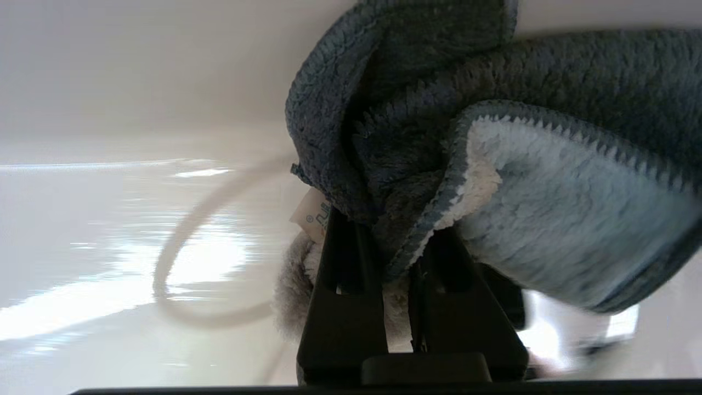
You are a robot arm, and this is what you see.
Prompt: Could you estimate how far the spot at (x=668, y=21) is from the camera?
Response: Approx. 4.0 in.

